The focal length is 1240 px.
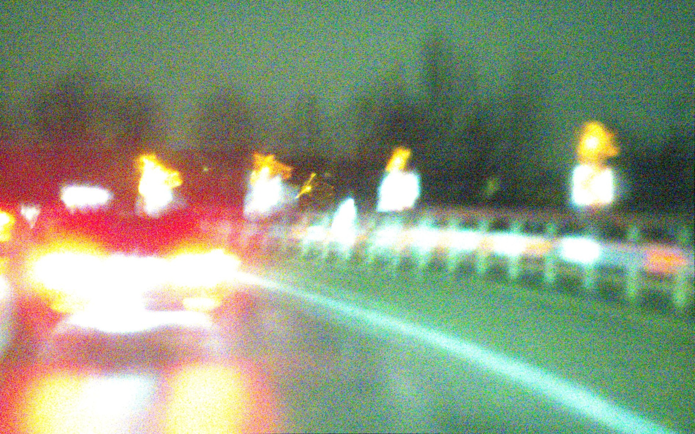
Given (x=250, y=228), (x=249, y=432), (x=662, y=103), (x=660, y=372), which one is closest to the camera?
(x=249, y=432)

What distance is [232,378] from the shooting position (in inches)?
419

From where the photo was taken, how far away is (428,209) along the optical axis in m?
25.4

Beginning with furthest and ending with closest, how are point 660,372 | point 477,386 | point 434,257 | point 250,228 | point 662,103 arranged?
point 250,228 → point 434,257 → point 662,103 → point 660,372 → point 477,386

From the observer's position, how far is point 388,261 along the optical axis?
25.4 metres

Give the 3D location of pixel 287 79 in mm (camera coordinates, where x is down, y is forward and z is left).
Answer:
(-3492, 32603, 1503)

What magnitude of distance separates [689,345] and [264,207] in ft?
66.8

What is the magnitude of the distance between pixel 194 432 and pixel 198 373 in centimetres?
221

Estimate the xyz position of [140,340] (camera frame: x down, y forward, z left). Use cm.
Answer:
(109, 1064, 176)

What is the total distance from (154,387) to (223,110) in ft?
72.8

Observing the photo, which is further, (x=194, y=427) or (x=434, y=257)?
(x=434, y=257)

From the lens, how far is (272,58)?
32.6 meters

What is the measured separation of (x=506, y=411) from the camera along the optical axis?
936 centimetres

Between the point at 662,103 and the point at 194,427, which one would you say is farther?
the point at 662,103

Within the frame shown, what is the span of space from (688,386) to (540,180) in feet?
25.2

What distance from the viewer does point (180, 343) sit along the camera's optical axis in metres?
10.7

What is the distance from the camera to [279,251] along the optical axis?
3275 centimetres

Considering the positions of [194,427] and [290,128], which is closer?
[194,427]

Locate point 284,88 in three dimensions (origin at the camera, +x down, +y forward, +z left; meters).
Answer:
(-3.24, 32.62, 1.60)

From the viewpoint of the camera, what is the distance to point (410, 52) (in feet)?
82.7

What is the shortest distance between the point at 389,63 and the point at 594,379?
1503 cm

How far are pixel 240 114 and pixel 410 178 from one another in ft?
27.8

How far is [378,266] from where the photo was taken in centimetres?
2539
